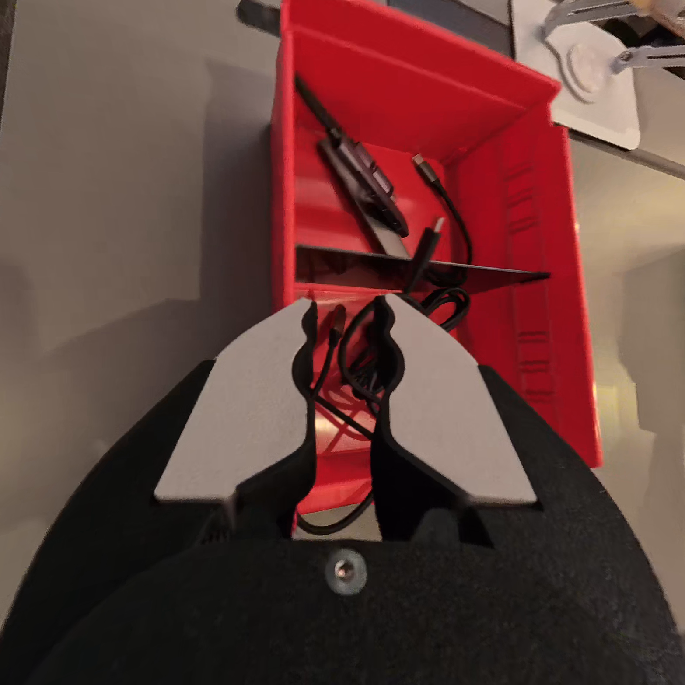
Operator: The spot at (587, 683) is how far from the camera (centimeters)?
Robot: That's 4.2 centimeters.
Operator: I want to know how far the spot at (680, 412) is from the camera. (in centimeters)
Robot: 44.5 centimeters, roughly.
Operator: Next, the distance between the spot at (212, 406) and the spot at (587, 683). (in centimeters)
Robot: Looks like 7.4 centimeters.
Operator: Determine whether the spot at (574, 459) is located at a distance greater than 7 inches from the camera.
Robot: no
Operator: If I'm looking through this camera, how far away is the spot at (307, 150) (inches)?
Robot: 11.0 inches, roughly.
